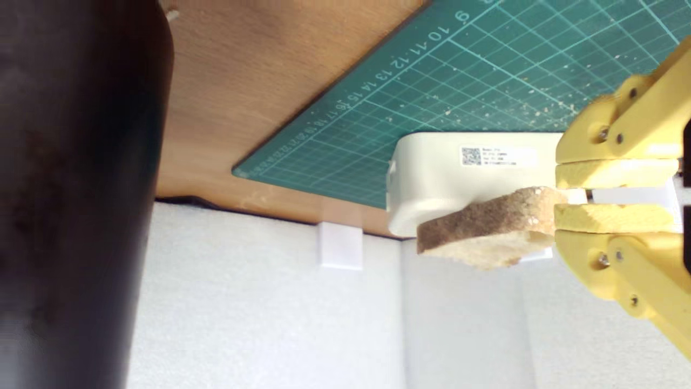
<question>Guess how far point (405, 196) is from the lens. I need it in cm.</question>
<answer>31.1 cm</answer>
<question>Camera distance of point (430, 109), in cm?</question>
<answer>28.8 cm</answer>
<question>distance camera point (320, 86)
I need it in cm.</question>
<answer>27.0 cm</answer>
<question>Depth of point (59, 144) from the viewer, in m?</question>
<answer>0.111 m</answer>
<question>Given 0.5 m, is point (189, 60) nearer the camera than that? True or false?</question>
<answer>true</answer>
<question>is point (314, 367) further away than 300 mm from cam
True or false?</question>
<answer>true</answer>
